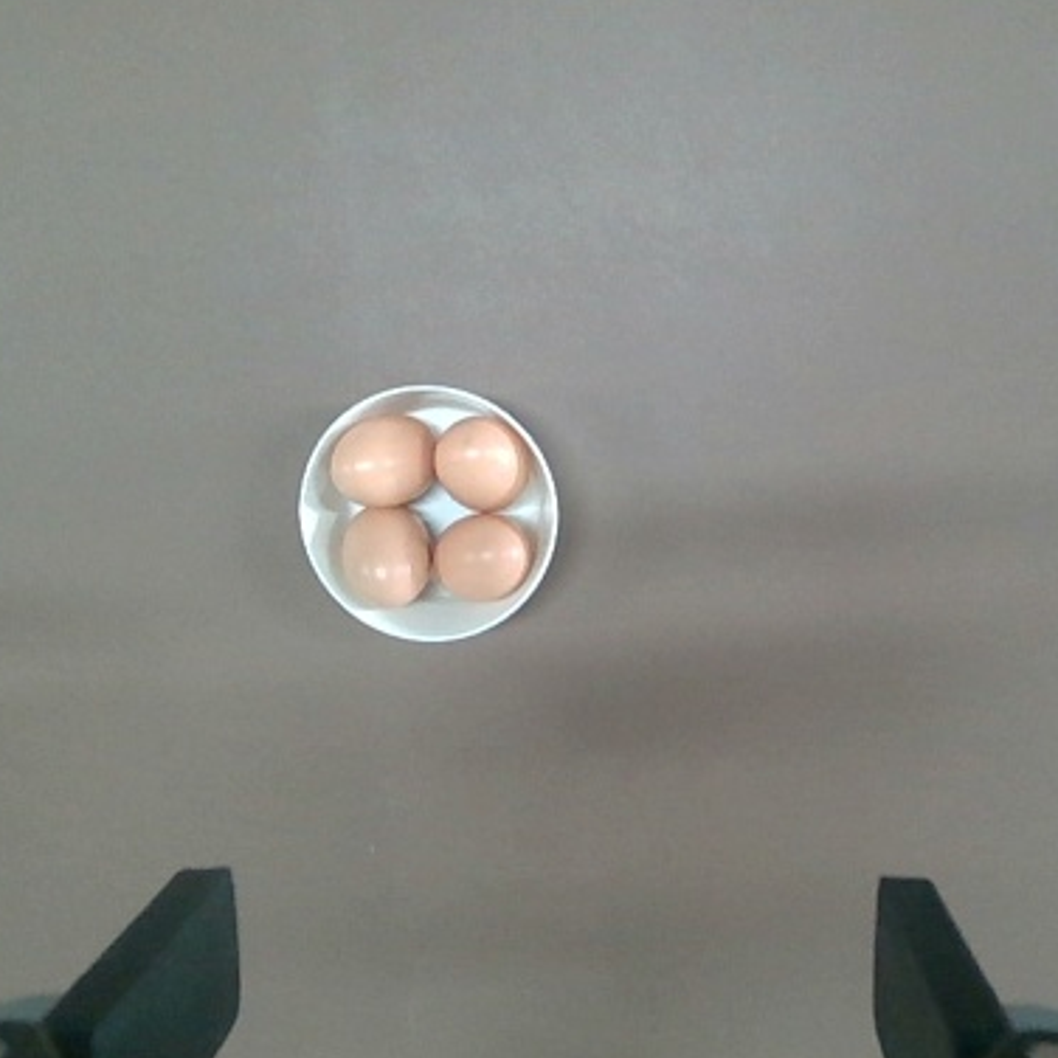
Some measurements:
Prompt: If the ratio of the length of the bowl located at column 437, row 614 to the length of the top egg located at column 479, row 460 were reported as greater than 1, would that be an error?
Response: No

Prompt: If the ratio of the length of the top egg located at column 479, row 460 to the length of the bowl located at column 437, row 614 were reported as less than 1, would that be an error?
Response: No

